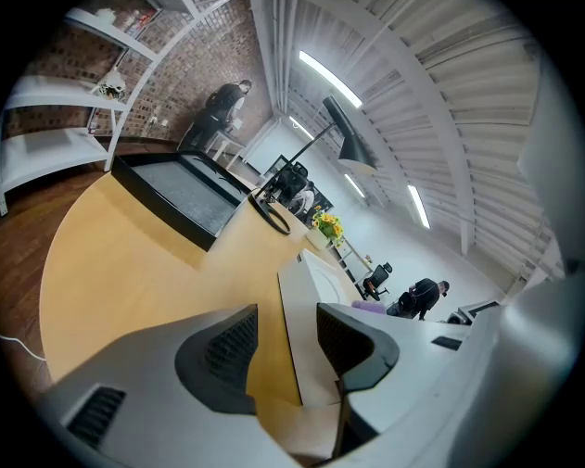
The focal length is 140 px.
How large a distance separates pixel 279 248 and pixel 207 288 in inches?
10.06

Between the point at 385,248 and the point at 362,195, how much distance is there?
2074 millimetres

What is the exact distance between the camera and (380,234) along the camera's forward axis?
4.191 meters

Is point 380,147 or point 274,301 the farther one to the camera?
point 380,147

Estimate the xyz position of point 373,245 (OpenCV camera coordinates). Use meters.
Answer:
(2.619, 0.367, 4.204)

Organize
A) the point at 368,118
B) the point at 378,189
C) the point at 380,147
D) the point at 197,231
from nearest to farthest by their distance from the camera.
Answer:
the point at 197,231 < the point at 368,118 < the point at 380,147 < the point at 378,189

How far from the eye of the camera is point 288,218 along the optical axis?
75.5cm

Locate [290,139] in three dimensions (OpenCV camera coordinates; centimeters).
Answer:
(-6.0, -338.6, 445.3)

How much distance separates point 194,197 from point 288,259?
0.287 metres

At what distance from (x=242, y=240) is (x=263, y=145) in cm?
540.7

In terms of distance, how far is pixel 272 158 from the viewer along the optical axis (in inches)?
182.36

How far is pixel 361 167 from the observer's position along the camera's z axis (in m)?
0.440

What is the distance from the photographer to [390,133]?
7.113ft

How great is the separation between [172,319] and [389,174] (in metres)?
4.076

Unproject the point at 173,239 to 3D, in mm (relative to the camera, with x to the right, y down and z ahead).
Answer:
(-172, 9, 168)

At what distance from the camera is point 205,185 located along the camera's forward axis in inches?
12.49

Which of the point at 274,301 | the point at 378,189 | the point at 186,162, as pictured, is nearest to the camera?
the point at 274,301

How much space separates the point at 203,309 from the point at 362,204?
18.131 feet

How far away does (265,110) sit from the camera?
384.4 centimetres

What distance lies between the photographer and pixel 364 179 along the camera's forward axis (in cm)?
436.8

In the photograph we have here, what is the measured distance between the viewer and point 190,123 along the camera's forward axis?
1.896 metres

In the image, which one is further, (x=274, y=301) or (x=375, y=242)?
(x=375, y=242)
